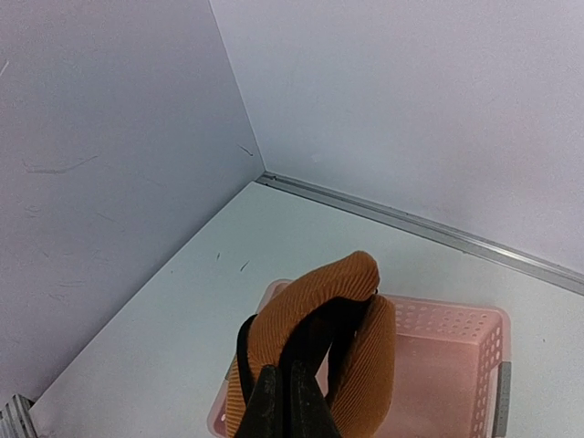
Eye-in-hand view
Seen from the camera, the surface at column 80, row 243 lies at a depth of 45 cm.
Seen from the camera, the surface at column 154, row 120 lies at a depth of 50 cm.
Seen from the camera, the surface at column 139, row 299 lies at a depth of 53 cm.
